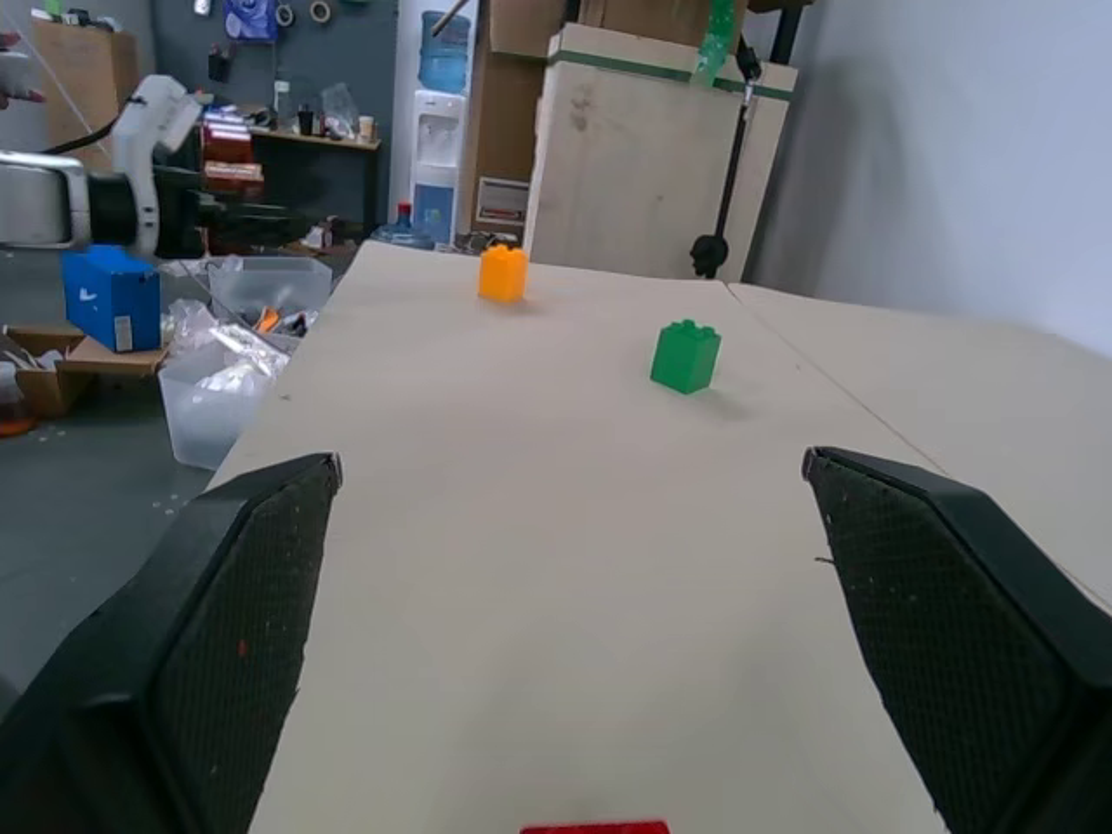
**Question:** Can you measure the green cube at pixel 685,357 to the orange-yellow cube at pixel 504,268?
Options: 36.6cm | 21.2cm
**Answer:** 21.2cm

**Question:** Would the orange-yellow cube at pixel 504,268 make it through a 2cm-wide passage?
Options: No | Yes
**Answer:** No

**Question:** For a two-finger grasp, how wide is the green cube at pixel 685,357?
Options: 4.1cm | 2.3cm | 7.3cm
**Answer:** 4.1cm

